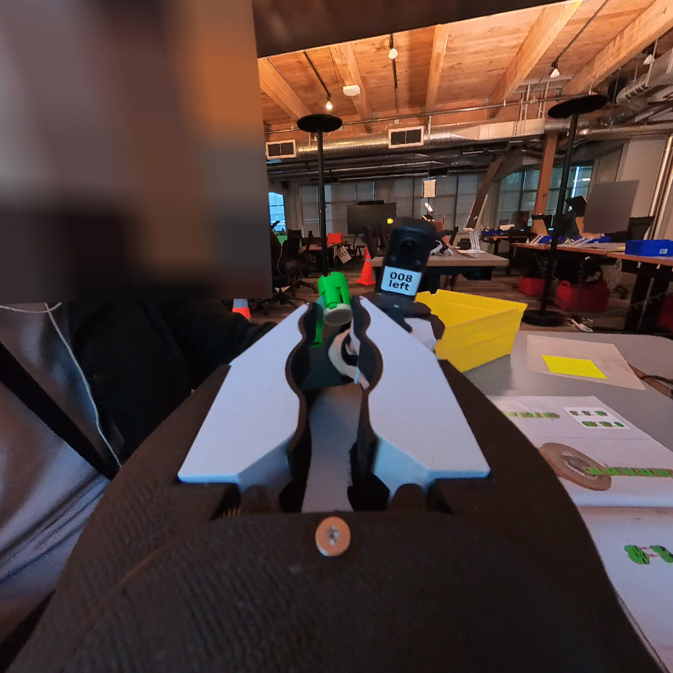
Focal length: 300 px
### camera to the spot at <9, 566> distance pls
Maybe 23.7 cm.

### what is distance of the spot at <68, 496> to the camera
The depth is 27.1 cm.

### Estimate how far from the lens the spot at <329, 40> is.
I'd estimate 292.9 cm.

### Which object has the greater depth, the spot at <430, 22> or the spot at <405, 68>?
My answer is the spot at <405, 68>.

